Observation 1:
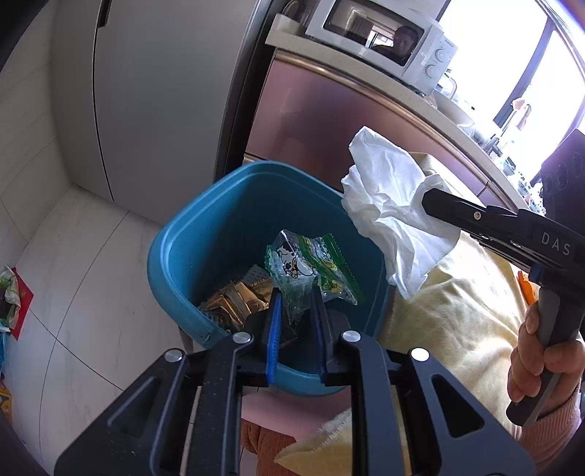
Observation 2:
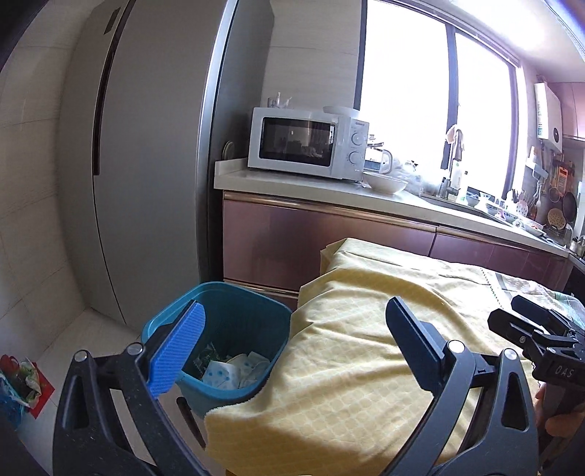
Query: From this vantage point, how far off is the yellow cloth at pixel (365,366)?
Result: about 19.0 centimetres
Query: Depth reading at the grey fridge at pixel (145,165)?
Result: about 56.1 centimetres
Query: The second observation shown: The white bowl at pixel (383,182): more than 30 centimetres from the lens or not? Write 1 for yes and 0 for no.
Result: 1
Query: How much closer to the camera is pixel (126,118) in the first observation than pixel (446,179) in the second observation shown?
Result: 58.4 centimetres
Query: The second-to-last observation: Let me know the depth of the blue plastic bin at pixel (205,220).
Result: about 20.2 centimetres
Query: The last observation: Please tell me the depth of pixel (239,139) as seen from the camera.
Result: about 84.9 centimetres
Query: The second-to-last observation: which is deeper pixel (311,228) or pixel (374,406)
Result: pixel (311,228)
